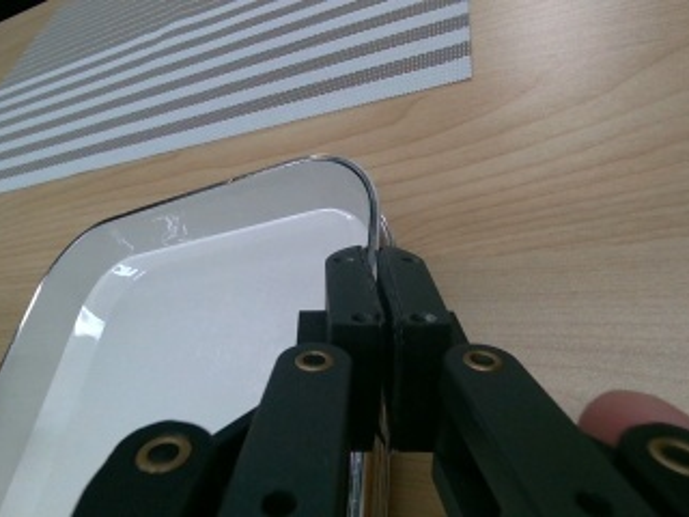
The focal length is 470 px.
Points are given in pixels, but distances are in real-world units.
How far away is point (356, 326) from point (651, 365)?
88mm

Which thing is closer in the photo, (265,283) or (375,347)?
(375,347)

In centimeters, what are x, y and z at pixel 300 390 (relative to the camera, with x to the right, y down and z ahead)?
(-0.6, 1.8, 6.4)

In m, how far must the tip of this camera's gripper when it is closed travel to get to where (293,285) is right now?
0.06

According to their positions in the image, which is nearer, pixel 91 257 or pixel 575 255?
pixel 575 255

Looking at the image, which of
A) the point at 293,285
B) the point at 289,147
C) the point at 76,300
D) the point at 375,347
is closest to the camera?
the point at 375,347

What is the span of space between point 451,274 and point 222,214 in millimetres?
93

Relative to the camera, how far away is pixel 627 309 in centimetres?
12.8

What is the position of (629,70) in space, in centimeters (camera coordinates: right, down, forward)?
(10.3, -6.8, 17.0)

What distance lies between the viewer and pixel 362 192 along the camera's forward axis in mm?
151

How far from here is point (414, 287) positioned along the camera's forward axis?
0.09 m

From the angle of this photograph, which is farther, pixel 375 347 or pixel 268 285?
pixel 268 285

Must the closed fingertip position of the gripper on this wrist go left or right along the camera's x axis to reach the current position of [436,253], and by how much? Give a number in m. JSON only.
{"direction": "right", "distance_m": 0.025}

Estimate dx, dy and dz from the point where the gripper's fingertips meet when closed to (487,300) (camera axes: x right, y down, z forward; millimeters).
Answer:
(38, 4, 32)

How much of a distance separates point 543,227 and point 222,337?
4.52 inches

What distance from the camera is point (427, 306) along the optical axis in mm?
81

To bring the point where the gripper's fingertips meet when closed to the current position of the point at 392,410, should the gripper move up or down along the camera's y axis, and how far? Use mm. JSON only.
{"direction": "down", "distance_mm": 17}

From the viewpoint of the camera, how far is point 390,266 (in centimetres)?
9.7

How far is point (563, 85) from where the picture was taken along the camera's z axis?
178 millimetres

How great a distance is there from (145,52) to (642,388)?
37.3cm

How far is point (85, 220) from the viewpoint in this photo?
25.6 centimetres

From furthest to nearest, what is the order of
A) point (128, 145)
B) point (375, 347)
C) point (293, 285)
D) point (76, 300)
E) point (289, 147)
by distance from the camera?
point (128, 145) → point (289, 147) → point (76, 300) → point (293, 285) → point (375, 347)

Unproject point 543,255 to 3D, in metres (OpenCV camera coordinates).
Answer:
(0.061, -0.001, 0.145)

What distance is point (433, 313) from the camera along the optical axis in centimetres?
7.9

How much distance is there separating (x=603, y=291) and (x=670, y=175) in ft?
0.15

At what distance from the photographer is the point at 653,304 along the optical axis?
126 mm

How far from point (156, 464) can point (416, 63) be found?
0.21 meters
